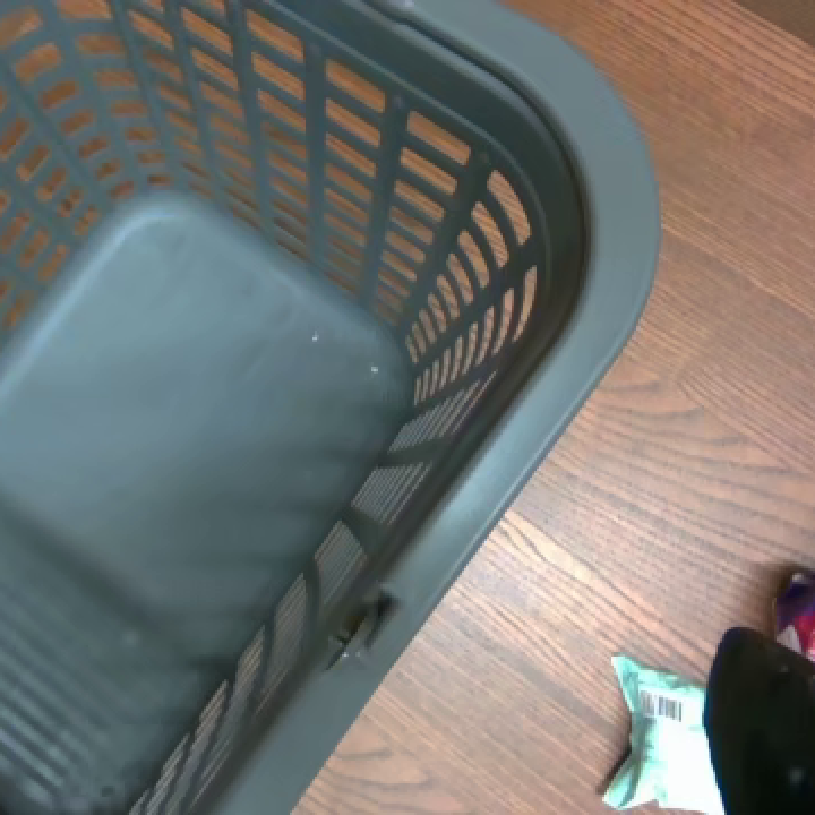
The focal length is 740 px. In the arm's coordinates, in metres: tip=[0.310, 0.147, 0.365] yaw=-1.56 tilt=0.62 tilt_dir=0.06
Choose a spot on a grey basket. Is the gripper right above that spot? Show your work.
Grey basket: at (288, 207)
Where the gripper would land: (329, 559)
Error right in the picture ~ -0.021 m
Error up in the picture ~ 0.190 m
Picture right, in the arm's axes = (cos(yaw), sin(yaw)) = (cos(-1.56), sin(-1.56)) = (0.011, -1.000)
Picture up, in the arm's axes = (-sin(yaw), cos(yaw)) = (1.000, 0.011)
Move = error right * picture right + error up * picture up = -0.021 * (0.011, -1.000) + 0.190 * (1.000, 0.011) = (0.190, 0.023) m
Target = tip + move = (0.310, 0.147) + (0.190, 0.023) = (0.500, 0.170) m
Distance to move = sqrt(0.190**2 + 0.023**2) = 0.191 m
Lined up (within 0.02 m)? 0.191 >= 0.02, so no
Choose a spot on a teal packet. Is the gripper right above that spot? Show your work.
Teal packet: at (664, 773)
Where the gripper would land: (329, 559)
Error right in the picture ~ 0.193 m
Error up in the picture ~ -0.118 m
Picture right, in the arm's axes = (cos(yaw), sin(yaw)) = (cos(-1.56), sin(-1.56)) = (0.011, -1.000)
Picture up, in the arm's axes = (-sin(yaw), cos(yaw)) = (1.000, 0.011)
Move = error right * picture right + error up * picture up = 0.193 * (0.011, -1.000) + (-0.118) * (1.000, 0.011) = (-0.116, -0.194) m
Target = tip + move = (0.310, 0.147) + (-0.116, -0.194) = (0.194, -0.047) m
Distance to move = sqrt((-0.116)**2 + (-0.194)**2) = 0.226 m
Lined up (within 0.02 m)? 0.226 >= 0.02, so no
